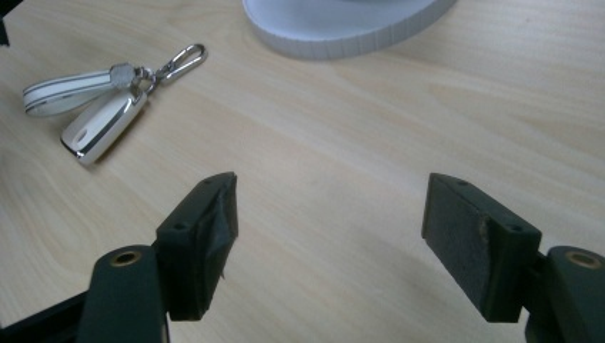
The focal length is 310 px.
what is distance between the surface at <112, 126> and the surface at <562, 247>
=> 9.8 in
What's the distance to the surface at <574, 215> from the camera position?
=> 5.2 in
Give the depth of the surface at <562, 247> relative to the camera.
=> 2.5 in
Guess how far the surface at <478, 115> is from the lens.
=> 6.4 in
For this image, determine the depth of the surface at <273, 179>.
=> 7.1 in
please estimate depth for the surface at <404, 20>
=> 7.5 in
